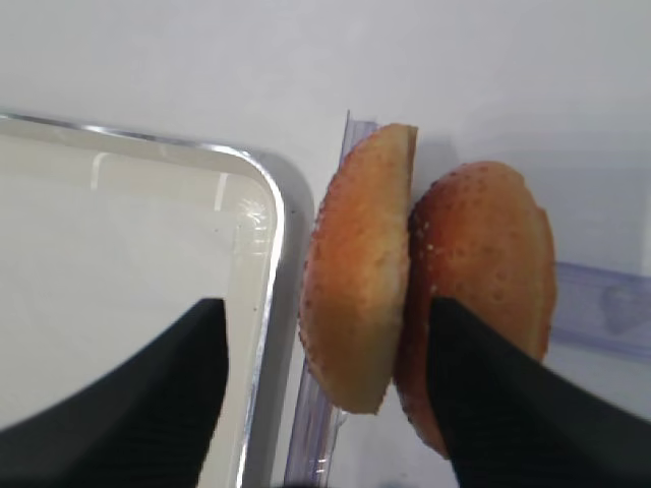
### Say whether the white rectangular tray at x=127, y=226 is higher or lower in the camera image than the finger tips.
higher

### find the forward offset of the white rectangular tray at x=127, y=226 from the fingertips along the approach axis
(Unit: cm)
12.2

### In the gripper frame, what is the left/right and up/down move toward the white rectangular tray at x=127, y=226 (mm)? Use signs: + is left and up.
[96, -20]

